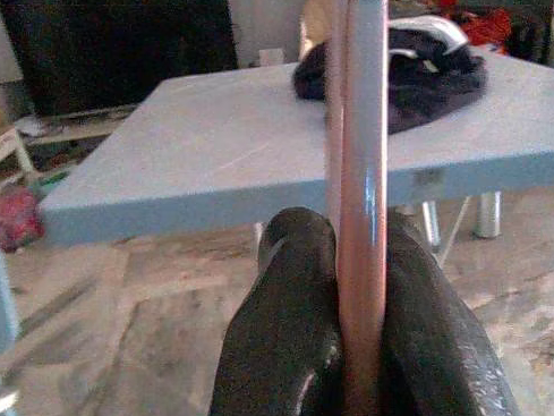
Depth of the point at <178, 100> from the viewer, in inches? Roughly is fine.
Estimated at 34 inches.
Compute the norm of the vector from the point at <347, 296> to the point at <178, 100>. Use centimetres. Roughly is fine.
Roughly 85 centimetres in a straight line.
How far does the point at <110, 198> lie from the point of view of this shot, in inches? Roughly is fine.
It's about 19 inches away.
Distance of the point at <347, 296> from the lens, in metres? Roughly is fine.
About 0.06 metres from the camera.
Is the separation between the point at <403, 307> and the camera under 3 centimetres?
no
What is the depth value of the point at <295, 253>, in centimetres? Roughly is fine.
Approximately 7 centimetres.
